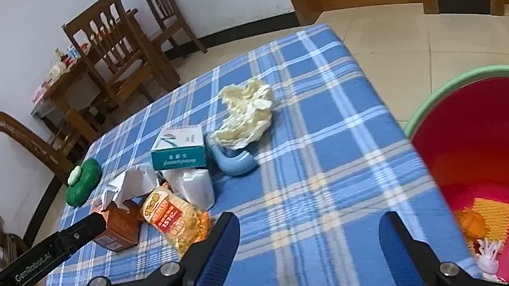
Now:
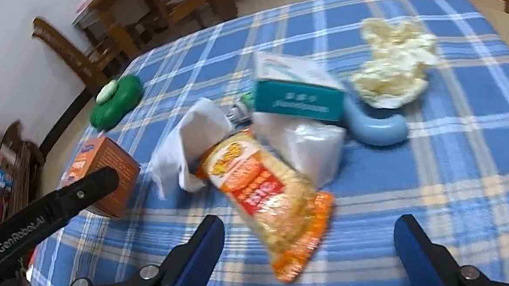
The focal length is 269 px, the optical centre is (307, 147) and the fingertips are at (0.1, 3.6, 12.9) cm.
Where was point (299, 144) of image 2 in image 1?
[184, 185]
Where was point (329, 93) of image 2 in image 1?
[194, 149]
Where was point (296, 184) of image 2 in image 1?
[188, 210]
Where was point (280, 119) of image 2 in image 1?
[173, 172]
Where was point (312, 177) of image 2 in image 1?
[197, 204]
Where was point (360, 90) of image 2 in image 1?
[219, 141]
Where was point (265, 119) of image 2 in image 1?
[166, 174]
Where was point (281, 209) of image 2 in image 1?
[179, 226]
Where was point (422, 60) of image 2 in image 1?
[259, 107]
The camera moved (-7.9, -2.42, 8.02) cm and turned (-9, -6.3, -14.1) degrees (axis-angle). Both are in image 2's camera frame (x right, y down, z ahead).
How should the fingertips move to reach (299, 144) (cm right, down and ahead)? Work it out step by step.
Match in image 1: (184, 185)
Lens distortion: too large to triangulate
Depth ≈ 14.7 cm
Right of the camera = (x - centre x) · depth / focal length = (299 - 307) · 14.7 / 269 = -0.4 cm
Down from the camera = (y - centre y) · depth / focal length = (144 - 147) · 14.7 / 269 = -0.2 cm
Offset = (right, down, depth) - fingertips = (-0.4, -0.2, 14.7) - (0.1, 3.6, 12.9) = (-0.5, -3.8, 1.8) cm
Would closing now pinch that exact spot? no
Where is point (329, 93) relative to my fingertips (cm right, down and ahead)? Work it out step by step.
Match in image 1: (194, 149)
Lens distortion: too large to triangulate
Depth ≈ 14.3 cm
Right of the camera = (x - centre x) · depth / focal length = (329 - 307) · 14.3 / 269 = 1.2 cm
Down from the camera = (y - centre y) · depth / focal length = (93 - 147) · 14.3 / 269 = -2.9 cm
Offset = (right, down, depth) - fingertips = (1.2, -2.9, 14.3) - (0.1, 3.6, 12.9) = (1.1, -6.5, 1.4) cm
Would closing now pinch that exact spot? no
